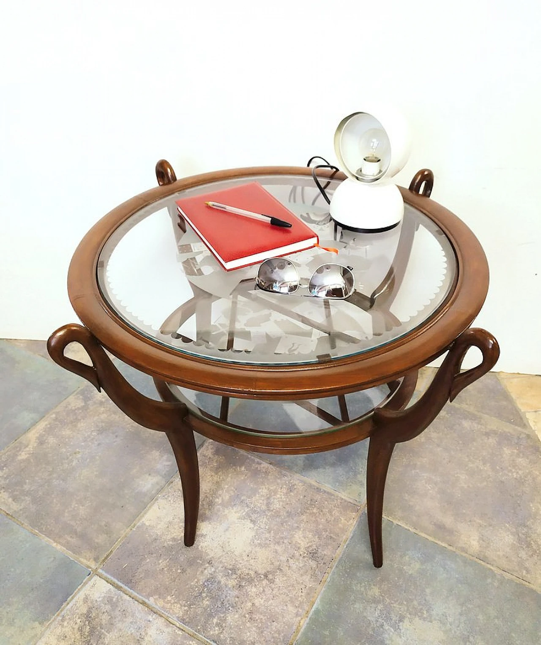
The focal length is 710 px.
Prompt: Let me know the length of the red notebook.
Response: 20.8 cm

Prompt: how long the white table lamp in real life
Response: 18.3 cm

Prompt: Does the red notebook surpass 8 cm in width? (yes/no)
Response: Yes

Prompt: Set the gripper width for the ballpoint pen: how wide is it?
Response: 1.0 cm

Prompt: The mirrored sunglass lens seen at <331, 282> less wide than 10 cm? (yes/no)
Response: Yes

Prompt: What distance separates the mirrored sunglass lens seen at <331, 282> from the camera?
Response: 94.6 cm

